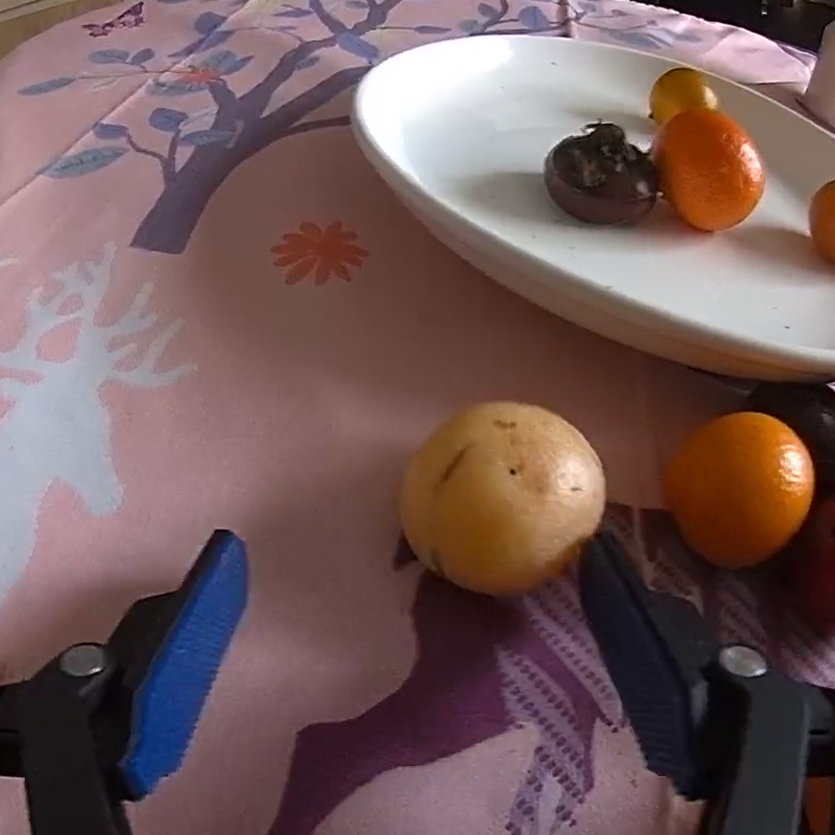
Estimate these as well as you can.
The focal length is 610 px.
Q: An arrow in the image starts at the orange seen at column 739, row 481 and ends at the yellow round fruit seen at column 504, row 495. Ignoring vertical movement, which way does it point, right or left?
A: Left
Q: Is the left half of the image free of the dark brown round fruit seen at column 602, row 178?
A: Yes
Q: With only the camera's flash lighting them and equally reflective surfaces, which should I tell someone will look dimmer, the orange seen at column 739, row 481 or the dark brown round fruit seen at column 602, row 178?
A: The dark brown round fruit
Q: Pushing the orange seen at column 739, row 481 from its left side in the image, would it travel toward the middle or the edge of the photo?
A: The edge
